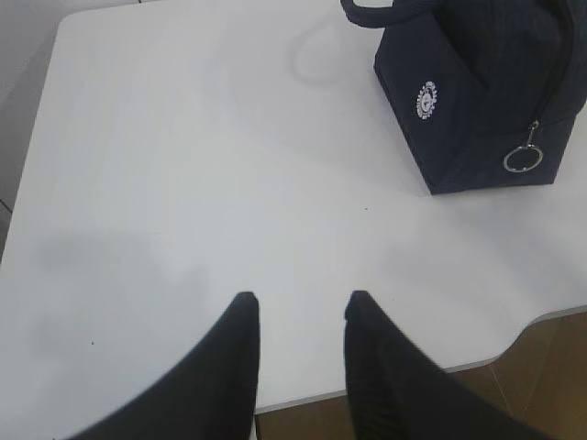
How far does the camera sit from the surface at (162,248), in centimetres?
42.4 cm.
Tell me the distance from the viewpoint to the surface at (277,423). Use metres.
0.335 m.
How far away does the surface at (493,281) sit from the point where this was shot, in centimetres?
39.2 cm.
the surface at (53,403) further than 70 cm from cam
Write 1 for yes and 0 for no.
0
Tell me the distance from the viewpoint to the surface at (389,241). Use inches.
16.5 in.
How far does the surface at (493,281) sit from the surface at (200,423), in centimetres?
37.8 cm.
